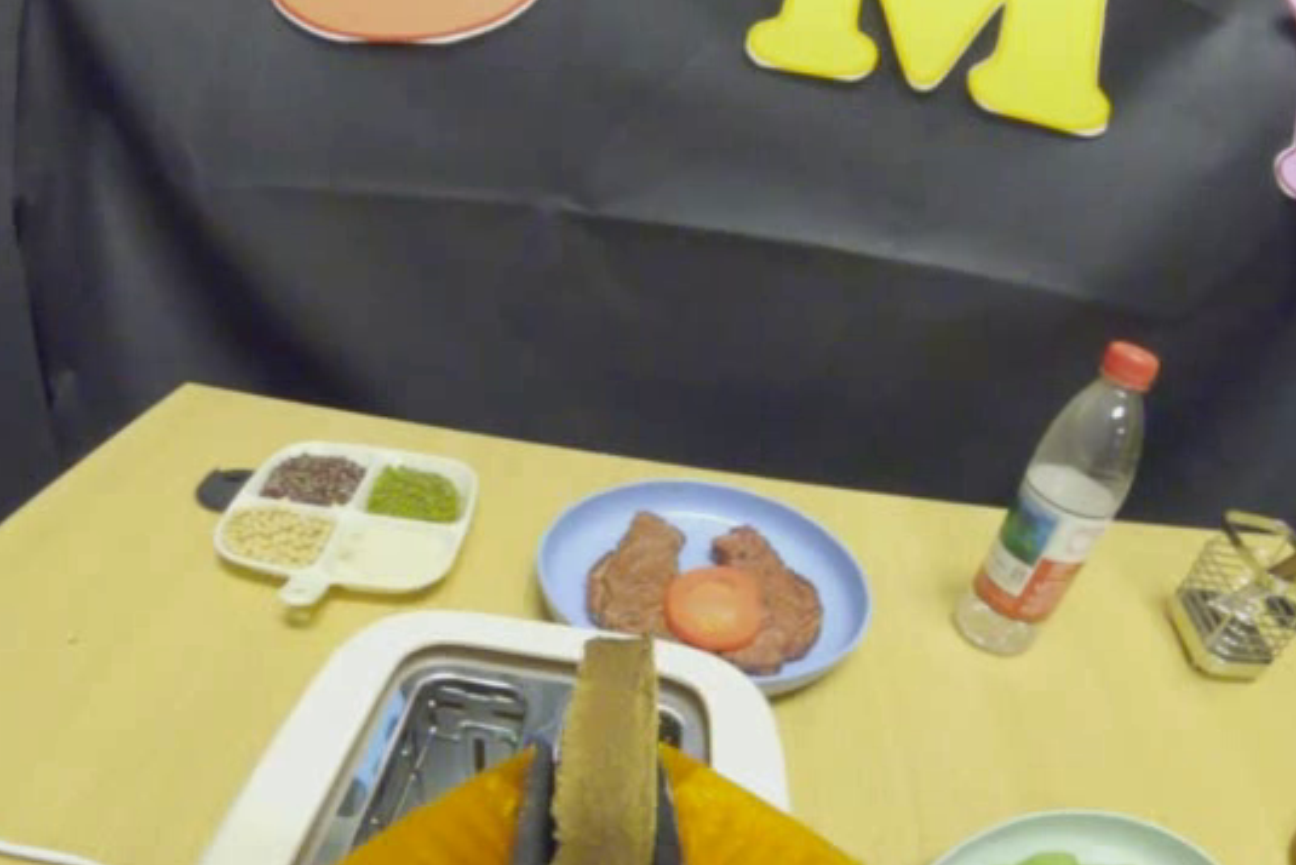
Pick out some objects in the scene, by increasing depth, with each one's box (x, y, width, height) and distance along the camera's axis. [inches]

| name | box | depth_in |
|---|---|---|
| clear plastic bottle | [954, 342, 204, 312] | 15.5 |
| brown meat steak | [710, 526, 114, 148] | 16.9 |
| red tomato slice | [664, 567, 104, 85] | 17.0 |
| brown meat steak | [586, 511, 100, 129] | 17.8 |
| white divided tray | [213, 441, 264, 167] | 17.9 |
| blue plate | [538, 480, 332, 215] | 21.6 |

